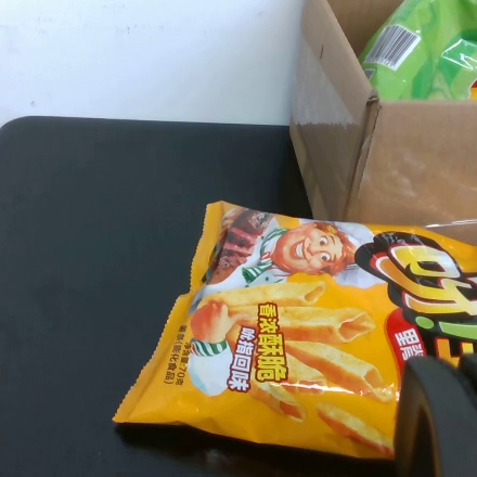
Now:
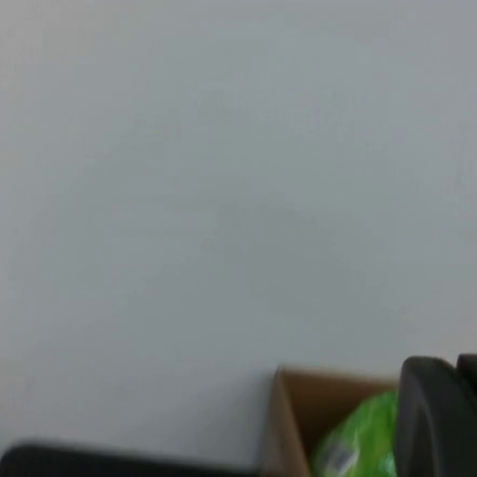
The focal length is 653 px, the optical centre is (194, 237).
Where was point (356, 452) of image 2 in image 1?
[415, 38]
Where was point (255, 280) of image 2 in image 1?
out of view
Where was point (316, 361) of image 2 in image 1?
out of view
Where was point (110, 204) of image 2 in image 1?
out of view
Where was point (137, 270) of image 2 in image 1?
out of view
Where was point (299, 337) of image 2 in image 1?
out of view
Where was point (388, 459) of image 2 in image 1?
[456, 42]
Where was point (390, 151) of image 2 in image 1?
out of view
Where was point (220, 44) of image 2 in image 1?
out of view
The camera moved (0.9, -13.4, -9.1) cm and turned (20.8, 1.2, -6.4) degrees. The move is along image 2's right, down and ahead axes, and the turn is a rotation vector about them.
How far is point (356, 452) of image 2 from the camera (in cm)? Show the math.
Match in image 1: (415, 38)
Lens distortion: small
Corrected for the turn = (415, 38) rotated by (-20.8, -1.2, 6.4) degrees = (399, 305)
Disparity in y = 305 − 452 = -147 px
Pixels from centre = 305 − 237 = 68 px
Depth = (focal length × move down − pixels from centre × move ahead) / disparity = (653 × (-13.4) − 68 × (-9.1)) / (-147) = (-8750.2 − (-618.8)) / (-147) = -8131.4 / (-147) = 55.3 cm
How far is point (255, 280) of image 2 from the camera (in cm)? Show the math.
Match in image 1: out of view, so can't triangulate
Depth by eye ≈ 64.7 cm
